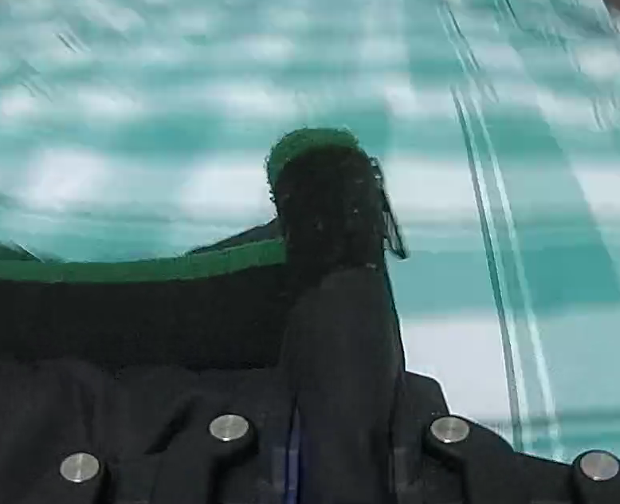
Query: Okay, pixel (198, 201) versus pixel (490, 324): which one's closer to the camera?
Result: pixel (490, 324)
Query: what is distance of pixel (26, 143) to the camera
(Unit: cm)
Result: around 44.8 cm
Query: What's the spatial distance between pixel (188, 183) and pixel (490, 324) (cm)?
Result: around 25.2 cm
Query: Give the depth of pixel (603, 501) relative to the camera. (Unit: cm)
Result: around 5.7 cm
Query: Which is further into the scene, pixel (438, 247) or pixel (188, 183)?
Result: pixel (188, 183)
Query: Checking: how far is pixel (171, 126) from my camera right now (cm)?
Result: around 45.8 cm
